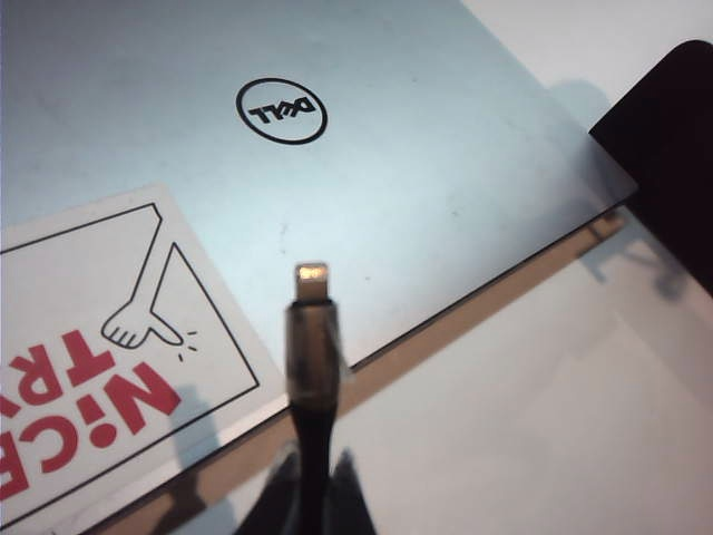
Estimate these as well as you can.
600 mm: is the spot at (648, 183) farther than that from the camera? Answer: no
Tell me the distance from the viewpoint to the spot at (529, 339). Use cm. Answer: Roughly 22.8 cm from the viewpoint.
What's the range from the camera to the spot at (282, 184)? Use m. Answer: Roughly 0.205 m.
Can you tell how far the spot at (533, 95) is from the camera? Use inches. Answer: The camera is 11.6 in from the spot at (533, 95).
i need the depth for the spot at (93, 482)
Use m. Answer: That's 0.134 m.
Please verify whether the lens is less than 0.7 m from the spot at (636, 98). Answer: yes
